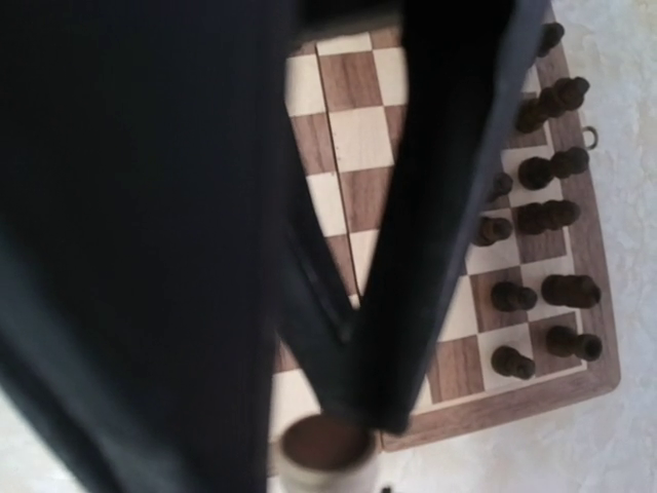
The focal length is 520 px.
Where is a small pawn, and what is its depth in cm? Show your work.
Pixel: (507, 362)
Edges: (507, 376), (519, 352)
Size in pixels = sqrt((519 - 507)**2 + (376 - 352)**2) = 27 px
True size ~ 1.3 cm
Depth = focal length * true size / size in pixels = 520 * 1.3 / 27 = 25.0 cm
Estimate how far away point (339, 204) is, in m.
0.26
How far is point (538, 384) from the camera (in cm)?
26.5
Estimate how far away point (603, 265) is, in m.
0.27
